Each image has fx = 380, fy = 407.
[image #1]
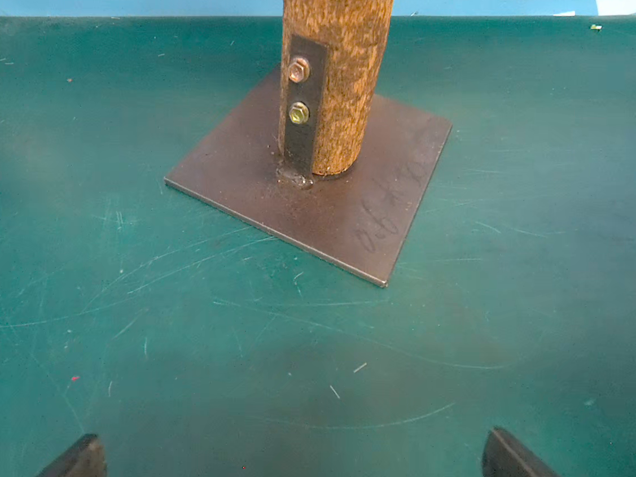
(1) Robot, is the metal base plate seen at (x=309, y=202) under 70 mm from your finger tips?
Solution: nope
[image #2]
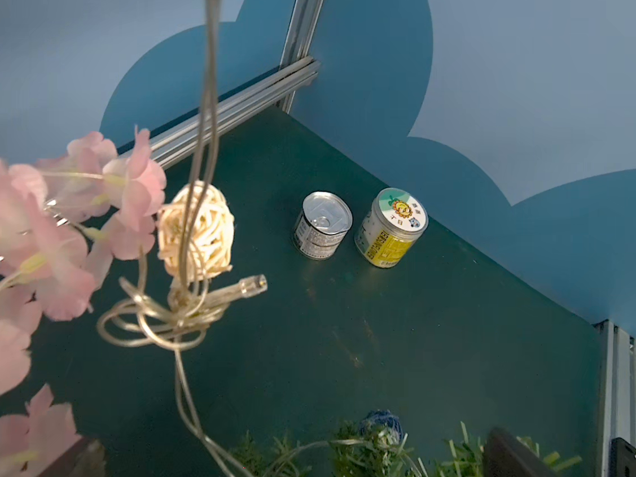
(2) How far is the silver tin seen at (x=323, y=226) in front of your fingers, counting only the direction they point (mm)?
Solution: 411
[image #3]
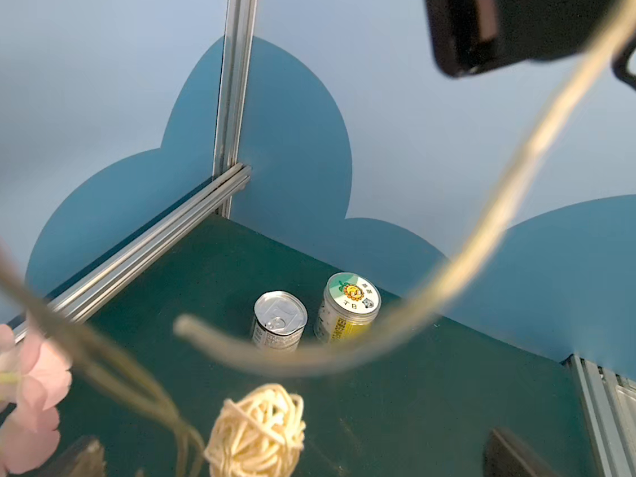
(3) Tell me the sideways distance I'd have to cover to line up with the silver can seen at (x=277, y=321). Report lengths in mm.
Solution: left: 21
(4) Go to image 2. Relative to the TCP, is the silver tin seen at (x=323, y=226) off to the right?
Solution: yep
